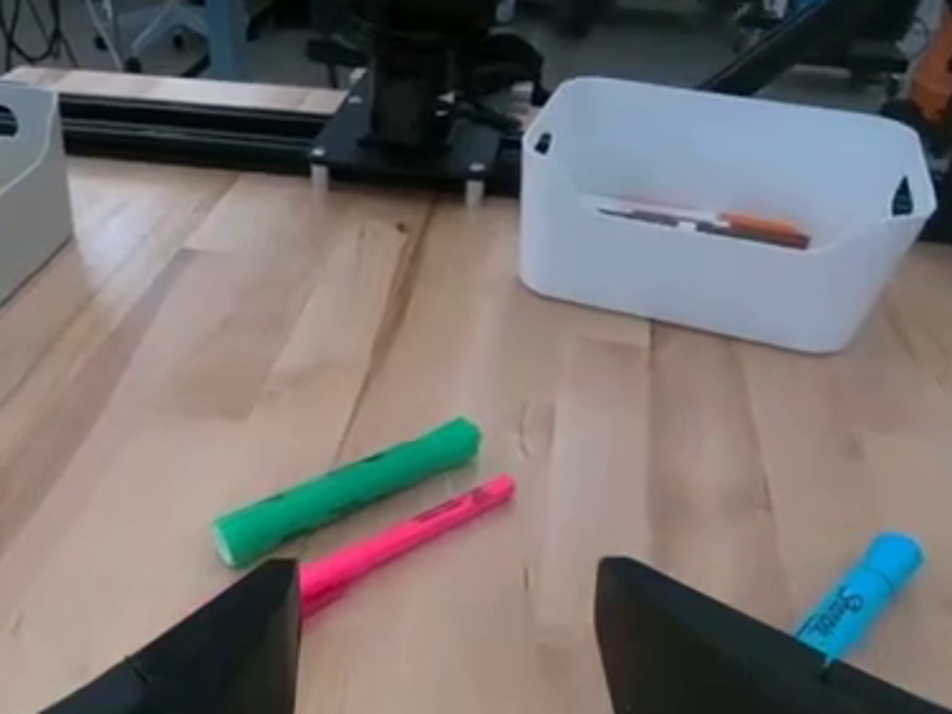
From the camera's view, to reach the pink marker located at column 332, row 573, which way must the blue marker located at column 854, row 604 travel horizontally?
Left
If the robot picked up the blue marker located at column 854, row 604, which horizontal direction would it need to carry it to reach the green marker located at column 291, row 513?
Left
